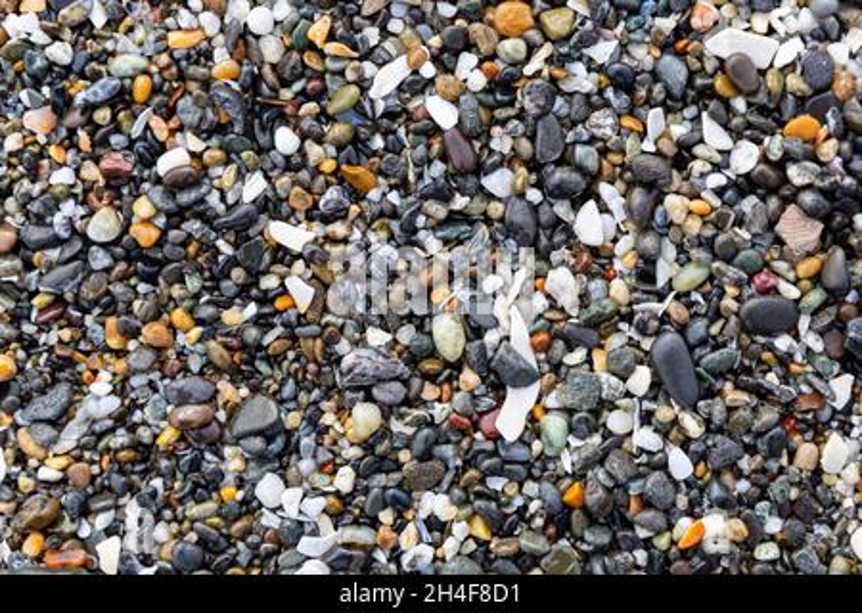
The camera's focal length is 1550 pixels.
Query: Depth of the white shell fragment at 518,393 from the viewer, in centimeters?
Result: Around 42.0 centimeters
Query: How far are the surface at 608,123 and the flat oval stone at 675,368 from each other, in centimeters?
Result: Around 6.9 centimeters
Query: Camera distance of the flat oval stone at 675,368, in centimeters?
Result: Around 41.7 centimeters
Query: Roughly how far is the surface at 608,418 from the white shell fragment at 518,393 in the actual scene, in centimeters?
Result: Around 2.5 centimeters
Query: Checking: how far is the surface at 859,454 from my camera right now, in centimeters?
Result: Around 42.1 centimeters
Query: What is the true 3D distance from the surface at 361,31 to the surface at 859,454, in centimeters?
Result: Around 17.9 centimeters
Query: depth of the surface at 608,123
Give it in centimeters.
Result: Around 42.3 centimeters
